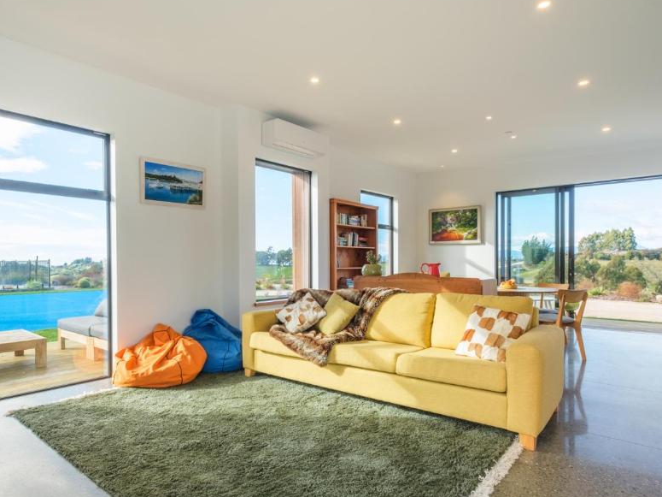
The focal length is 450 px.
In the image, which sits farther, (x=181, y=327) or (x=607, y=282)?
(x=607, y=282)

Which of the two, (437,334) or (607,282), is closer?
(437,334)

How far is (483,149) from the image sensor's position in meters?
7.36

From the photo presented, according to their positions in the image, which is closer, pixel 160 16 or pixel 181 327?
pixel 160 16

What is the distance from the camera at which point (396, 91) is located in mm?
4860

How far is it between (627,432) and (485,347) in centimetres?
101

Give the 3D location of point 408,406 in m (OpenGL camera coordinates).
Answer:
(0.57, -1.16, -3.29)

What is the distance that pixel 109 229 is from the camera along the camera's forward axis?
4.28 meters

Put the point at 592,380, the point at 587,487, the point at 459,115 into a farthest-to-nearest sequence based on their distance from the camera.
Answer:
the point at 459,115, the point at 592,380, the point at 587,487

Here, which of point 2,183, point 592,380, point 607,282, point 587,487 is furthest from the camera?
point 607,282

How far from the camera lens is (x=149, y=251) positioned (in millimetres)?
4500

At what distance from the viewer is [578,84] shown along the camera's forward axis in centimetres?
472

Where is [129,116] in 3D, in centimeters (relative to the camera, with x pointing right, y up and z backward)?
(-203, 132, -440)

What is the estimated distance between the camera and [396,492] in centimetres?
212

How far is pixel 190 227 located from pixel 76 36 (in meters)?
2.08

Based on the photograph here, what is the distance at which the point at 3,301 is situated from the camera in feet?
11.8

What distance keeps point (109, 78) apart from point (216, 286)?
243 centimetres

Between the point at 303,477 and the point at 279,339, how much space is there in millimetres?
1791

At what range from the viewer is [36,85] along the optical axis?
3.70m

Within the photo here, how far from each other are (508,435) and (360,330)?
1.47 m

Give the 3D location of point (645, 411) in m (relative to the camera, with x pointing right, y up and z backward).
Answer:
(2.29, -1.19, -3.40)

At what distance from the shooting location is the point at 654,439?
2.88 meters

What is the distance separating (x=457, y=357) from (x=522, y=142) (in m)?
4.92
